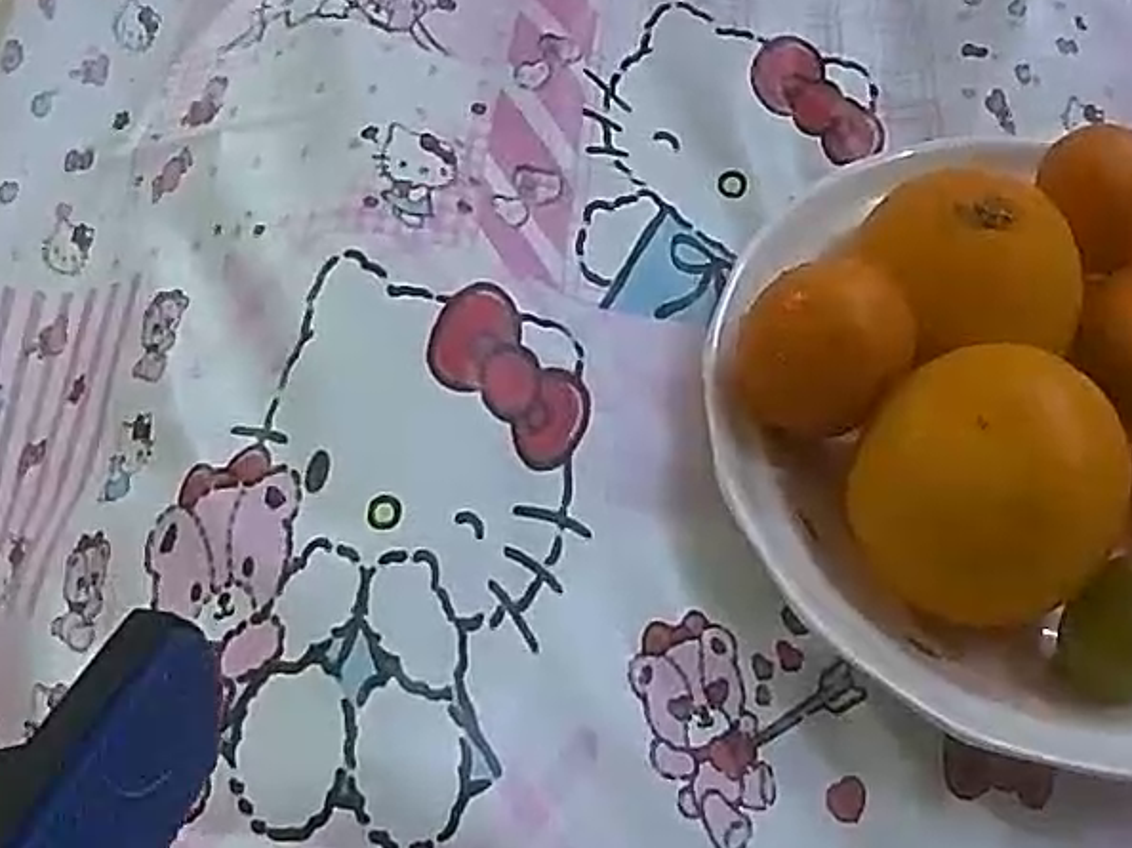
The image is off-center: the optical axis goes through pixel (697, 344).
<question>Relative to the camera, what is the 3D location of the tangerine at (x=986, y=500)? Give three values in cm along the axes x right, y down, z forward.</question>
<answer>[5.7, 4.3, 23.8]</answer>
